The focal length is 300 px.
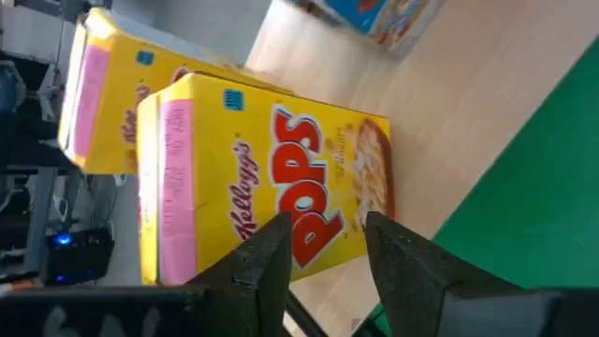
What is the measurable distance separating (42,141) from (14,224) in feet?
3.260

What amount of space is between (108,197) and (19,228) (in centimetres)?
86.5

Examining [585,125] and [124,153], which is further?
[585,125]

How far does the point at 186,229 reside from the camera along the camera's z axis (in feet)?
0.292

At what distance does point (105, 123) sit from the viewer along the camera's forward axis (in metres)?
0.147

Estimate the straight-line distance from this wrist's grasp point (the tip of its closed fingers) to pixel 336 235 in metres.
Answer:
0.025

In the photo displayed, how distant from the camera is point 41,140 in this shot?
2.288 metres

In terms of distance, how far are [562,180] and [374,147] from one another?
189mm

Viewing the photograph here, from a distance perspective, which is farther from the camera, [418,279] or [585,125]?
[585,125]

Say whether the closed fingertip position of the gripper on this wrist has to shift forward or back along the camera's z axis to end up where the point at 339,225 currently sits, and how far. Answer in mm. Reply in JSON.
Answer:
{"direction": "forward", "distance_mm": 25}

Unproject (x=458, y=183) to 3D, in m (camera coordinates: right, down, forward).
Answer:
(0.081, 0.006, 0.157)

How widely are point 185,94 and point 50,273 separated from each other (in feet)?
10.854

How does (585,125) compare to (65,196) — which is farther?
(65,196)

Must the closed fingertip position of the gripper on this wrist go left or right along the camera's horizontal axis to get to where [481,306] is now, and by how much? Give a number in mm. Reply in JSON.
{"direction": "right", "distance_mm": 18}

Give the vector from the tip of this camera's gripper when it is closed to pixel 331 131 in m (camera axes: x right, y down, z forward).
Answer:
(0.003, -0.037, 0.025)

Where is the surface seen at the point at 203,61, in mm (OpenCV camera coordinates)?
(-55, -61, 167)

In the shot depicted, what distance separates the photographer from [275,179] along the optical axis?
110mm

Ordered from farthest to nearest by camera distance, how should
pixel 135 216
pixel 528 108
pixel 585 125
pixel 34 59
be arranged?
1. pixel 34 59
2. pixel 135 216
3. pixel 585 125
4. pixel 528 108

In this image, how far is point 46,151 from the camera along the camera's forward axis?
2340 mm

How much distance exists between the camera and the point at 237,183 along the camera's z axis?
0.099 m

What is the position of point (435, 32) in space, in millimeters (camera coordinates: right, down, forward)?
(73, -76, 164)

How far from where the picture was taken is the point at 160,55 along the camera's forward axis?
0.146 m

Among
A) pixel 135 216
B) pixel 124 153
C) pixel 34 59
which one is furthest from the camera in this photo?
pixel 34 59

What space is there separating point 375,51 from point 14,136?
289.6 cm

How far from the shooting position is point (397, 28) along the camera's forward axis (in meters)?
0.149

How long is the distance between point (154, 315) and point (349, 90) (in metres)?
0.181

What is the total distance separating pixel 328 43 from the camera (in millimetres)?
205
